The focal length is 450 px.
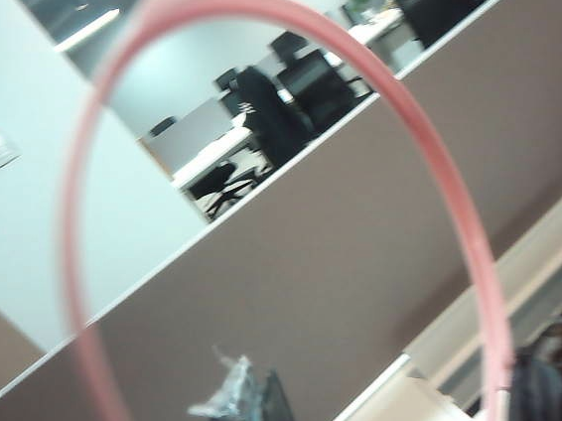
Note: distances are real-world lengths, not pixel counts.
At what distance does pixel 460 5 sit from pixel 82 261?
2617 millimetres

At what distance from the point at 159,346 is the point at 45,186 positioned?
5.042 feet

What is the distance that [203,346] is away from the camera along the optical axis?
551mm

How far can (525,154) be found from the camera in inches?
26.05

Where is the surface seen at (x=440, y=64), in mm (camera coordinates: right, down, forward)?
(211, -194, 587)

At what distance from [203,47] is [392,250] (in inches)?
203.53

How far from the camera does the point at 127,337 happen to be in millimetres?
519

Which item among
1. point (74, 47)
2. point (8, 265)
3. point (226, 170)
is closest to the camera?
point (8, 265)

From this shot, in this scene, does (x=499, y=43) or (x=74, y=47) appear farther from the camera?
(x=74, y=47)

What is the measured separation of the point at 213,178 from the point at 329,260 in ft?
13.47

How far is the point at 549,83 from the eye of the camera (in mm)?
651

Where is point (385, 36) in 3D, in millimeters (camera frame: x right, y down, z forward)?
(917, -1526, 3897)

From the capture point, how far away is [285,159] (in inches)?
114.92

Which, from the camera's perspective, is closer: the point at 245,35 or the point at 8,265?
the point at 8,265

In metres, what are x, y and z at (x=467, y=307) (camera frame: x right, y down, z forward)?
(0.261, 0.136, 0.624)

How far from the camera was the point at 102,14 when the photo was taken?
204.99 inches

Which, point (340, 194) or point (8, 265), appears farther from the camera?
point (8, 265)

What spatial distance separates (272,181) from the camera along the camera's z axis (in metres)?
0.55

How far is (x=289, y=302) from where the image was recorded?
57.9 centimetres

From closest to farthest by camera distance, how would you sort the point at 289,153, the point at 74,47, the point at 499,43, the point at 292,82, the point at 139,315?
1. the point at 139,315
2. the point at 499,43
3. the point at 289,153
4. the point at 292,82
5. the point at 74,47

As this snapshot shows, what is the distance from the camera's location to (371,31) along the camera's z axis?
12.636 feet

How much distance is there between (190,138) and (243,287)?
3707 mm

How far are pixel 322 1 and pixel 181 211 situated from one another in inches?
146.37
